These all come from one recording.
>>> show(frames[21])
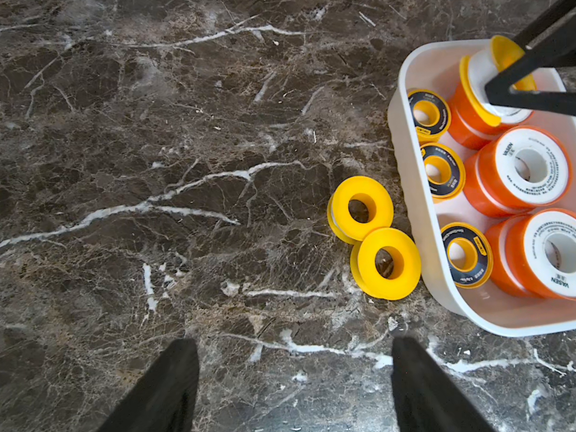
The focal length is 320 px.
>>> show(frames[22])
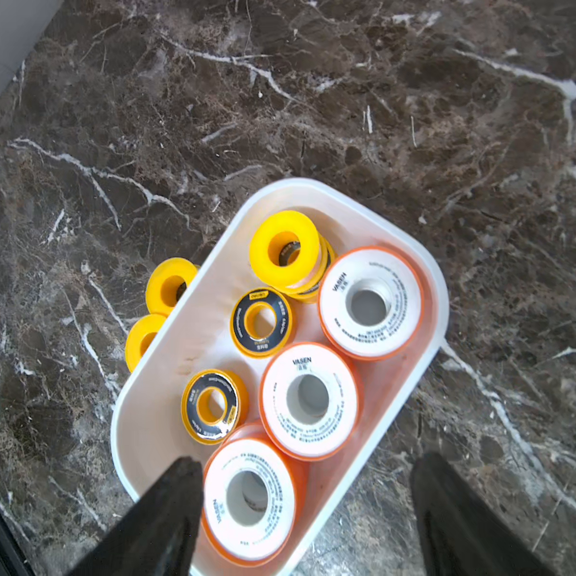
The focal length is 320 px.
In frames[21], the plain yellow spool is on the right.
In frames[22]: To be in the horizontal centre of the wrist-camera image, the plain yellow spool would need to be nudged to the right.
